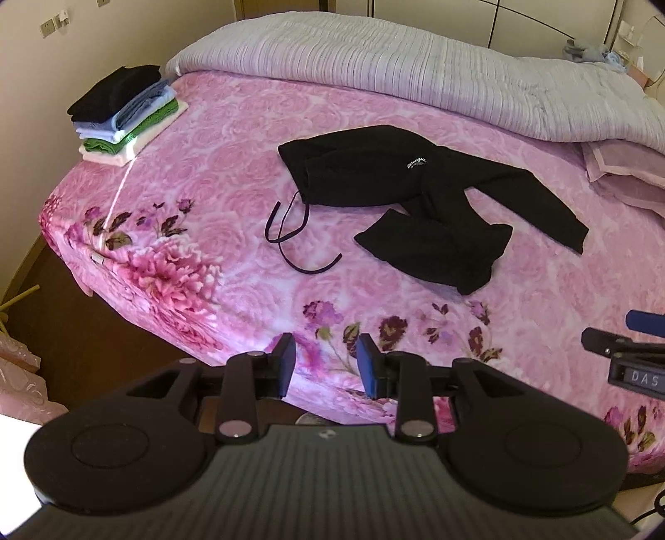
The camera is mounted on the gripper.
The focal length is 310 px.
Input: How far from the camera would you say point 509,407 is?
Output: Around 62 mm
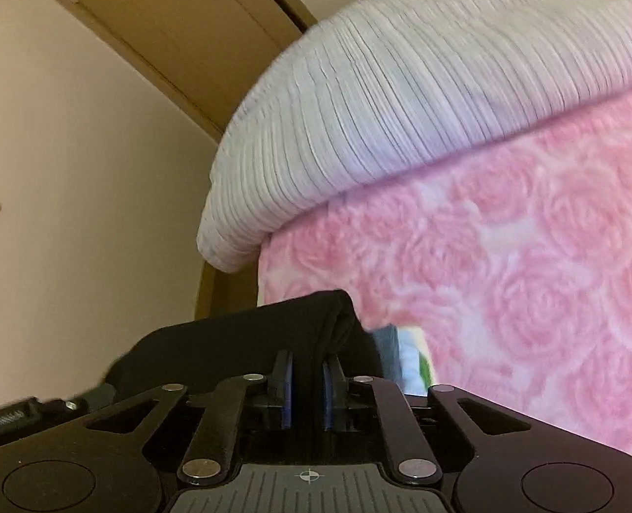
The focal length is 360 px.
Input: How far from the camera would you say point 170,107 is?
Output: Around 1824 mm
